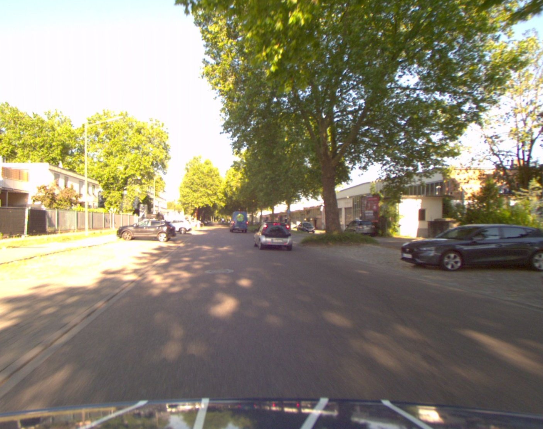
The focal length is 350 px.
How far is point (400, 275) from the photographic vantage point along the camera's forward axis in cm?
1085

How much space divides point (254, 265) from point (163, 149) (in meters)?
45.7

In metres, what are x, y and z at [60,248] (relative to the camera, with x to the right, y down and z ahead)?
(-10.37, 1.64, 15.48)

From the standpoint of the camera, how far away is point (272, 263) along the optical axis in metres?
12.4

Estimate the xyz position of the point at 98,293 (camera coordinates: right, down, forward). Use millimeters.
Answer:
(-3956, 1800, 7329)

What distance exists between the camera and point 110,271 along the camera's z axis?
10.5 metres

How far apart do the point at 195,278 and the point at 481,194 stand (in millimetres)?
19232

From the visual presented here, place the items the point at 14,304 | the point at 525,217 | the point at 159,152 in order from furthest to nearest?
the point at 159,152 > the point at 525,217 > the point at 14,304

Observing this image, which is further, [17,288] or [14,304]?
[17,288]

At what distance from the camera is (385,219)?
33.7 metres

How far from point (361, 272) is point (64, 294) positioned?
27.1 feet

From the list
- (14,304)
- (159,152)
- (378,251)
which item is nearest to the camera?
(14,304)

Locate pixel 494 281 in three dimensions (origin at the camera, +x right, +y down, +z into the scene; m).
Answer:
(5.54, 1.74, 10.29)

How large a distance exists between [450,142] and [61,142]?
48357 mm

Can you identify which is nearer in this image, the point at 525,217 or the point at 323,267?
the point at 323,267

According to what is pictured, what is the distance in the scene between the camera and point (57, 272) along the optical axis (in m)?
9.49

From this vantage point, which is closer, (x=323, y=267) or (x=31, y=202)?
(x=323, y=267)

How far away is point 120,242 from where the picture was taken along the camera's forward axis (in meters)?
22.2

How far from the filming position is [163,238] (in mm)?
24153

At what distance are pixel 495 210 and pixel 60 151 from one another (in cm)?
5125

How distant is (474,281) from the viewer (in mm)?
10172

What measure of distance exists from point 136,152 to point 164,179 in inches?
386

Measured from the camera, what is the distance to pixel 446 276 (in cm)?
1087
